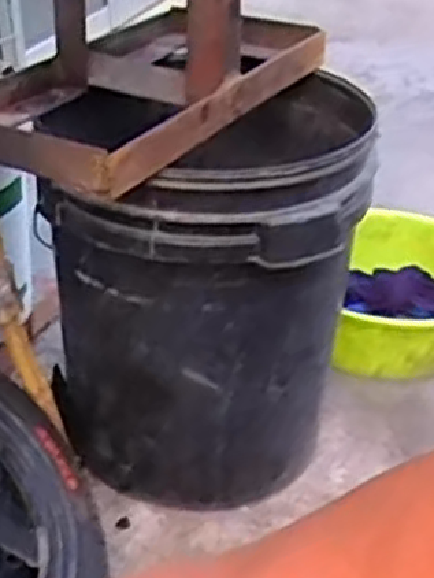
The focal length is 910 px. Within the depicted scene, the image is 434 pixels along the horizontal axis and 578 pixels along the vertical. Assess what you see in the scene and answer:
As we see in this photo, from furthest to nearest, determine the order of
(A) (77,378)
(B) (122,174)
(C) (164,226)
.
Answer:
(A) (77,378), (C) (164,226), (B) (122,174)

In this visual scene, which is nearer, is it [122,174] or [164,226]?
[122,174]

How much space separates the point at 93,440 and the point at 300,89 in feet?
1.504

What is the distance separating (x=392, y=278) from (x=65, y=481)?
656mm

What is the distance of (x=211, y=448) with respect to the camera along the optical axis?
3.184ft

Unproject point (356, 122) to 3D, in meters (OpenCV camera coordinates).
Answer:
(0.155, -0.186, 1.034)

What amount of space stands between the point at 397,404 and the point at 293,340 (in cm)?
35.8

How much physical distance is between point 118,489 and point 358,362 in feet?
1.284

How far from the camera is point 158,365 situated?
0.914m

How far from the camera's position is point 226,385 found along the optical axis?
927 mm

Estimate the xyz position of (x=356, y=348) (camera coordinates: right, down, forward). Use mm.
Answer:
(183, 79, 1228)

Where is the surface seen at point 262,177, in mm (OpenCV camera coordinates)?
(39, -98, 806)

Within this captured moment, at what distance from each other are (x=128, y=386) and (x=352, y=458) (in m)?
0.325

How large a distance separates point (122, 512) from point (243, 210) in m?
0.404

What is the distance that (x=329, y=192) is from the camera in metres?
0.869

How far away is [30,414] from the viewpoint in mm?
942

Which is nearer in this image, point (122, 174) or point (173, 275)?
point (122, 174)

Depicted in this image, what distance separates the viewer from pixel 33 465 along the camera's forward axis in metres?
0.917

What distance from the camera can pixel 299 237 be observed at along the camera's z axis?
823mm

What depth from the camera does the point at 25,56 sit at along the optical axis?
219.3cm

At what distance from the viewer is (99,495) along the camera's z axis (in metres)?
1.052

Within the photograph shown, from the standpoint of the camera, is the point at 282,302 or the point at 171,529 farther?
the point at 171,529

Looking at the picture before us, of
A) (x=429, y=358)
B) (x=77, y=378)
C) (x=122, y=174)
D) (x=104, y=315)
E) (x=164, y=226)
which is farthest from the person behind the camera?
(x=429, y=358)
